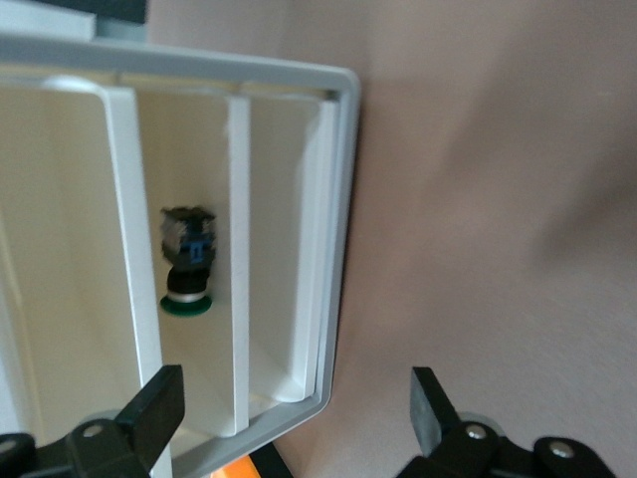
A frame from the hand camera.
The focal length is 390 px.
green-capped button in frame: yes
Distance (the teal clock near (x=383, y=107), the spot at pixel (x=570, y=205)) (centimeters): teal clock not found
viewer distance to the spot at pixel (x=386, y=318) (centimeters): 28
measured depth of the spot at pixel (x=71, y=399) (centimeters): 35
